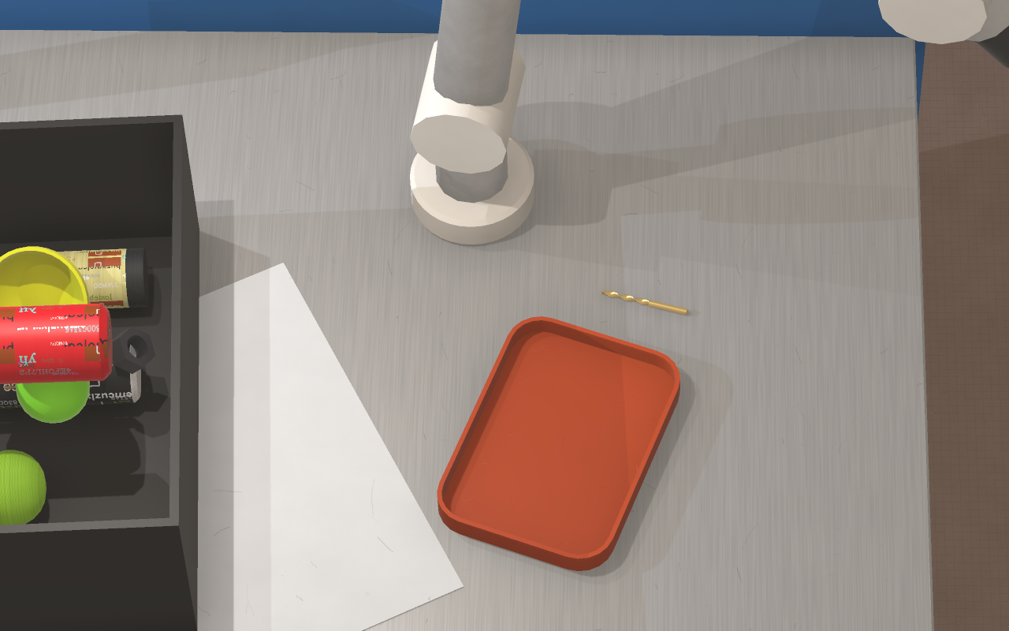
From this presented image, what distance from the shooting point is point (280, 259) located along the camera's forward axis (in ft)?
11.829

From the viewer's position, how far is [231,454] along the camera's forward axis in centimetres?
349.5

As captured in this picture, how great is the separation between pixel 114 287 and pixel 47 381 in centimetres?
18.7

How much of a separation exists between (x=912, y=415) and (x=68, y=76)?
0.822m

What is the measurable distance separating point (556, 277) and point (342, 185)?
21.2cm

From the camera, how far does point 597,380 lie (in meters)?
3.525

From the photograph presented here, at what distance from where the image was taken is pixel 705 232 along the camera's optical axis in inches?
142.13

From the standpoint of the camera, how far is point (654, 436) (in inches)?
136.70

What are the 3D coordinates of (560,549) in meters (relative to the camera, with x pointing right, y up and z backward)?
(0.046, -0.193, -3.434)

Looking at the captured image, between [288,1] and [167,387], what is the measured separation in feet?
1.294

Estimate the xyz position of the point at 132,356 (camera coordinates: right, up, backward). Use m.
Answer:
(-0.311, -0.035, -3.464)

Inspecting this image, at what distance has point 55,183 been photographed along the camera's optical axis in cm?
354.5

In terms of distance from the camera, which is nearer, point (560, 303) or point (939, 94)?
point (560, 303)

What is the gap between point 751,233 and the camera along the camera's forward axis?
360.9cm

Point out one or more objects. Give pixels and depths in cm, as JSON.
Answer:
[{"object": "tray", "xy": [559, 443], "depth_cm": 349.1}]

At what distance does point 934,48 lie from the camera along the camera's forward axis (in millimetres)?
4478

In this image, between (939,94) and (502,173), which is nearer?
(502,173)

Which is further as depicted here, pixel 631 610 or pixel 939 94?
pixel 939 94
